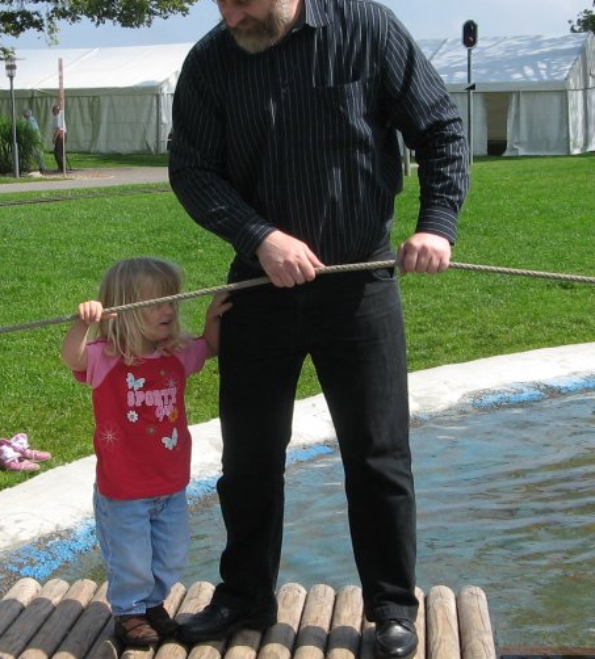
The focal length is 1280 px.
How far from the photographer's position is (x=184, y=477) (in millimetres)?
3466

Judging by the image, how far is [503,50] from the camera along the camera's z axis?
96.4 feet

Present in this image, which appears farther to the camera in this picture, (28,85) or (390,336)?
(28,85)

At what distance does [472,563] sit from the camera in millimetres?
4445

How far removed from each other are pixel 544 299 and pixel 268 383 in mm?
6645

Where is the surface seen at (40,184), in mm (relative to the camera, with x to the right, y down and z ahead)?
(-4053, -2284, 20339)

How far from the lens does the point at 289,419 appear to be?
3339 mm

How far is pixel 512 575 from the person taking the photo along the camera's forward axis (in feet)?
14.1

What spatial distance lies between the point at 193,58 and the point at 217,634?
59.9 inches

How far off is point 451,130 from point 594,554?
193cm

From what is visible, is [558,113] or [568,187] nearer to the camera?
[568,187]

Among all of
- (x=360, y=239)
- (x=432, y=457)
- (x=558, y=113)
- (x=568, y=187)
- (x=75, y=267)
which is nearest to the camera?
(x=360, y=239)

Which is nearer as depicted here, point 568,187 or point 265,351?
point 265,351

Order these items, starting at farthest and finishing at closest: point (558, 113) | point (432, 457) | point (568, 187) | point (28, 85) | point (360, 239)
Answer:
point (28, 85), point (558, 113), point (568, 187), point (432, 457), point (360, 239)

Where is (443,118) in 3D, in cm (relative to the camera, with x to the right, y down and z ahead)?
(36, -53, 320)

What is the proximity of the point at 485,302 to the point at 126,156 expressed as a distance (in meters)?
23.6

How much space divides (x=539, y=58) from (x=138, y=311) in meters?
26.7

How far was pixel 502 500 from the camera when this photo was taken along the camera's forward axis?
5130 millimetres

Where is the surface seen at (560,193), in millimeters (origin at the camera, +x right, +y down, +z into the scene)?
(3042, -1574, 14794)

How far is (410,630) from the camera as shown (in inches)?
130

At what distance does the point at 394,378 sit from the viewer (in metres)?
3.26

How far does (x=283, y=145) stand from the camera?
3.13m

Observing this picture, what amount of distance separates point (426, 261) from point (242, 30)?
2.29 feet
